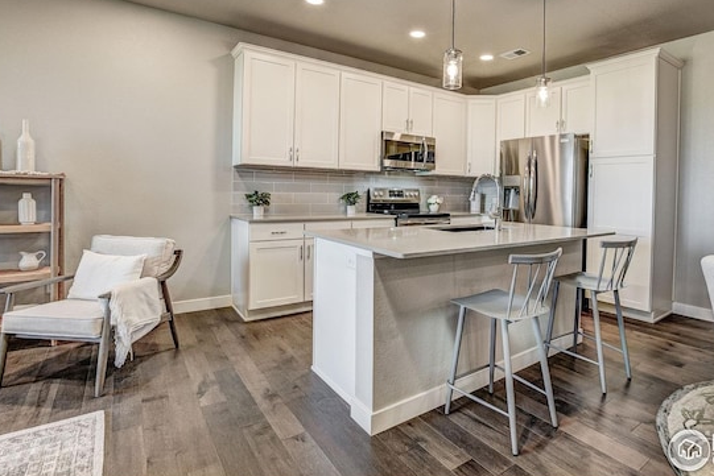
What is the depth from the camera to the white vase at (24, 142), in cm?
295.5
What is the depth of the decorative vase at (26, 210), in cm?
298.2
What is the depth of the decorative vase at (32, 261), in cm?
298.2
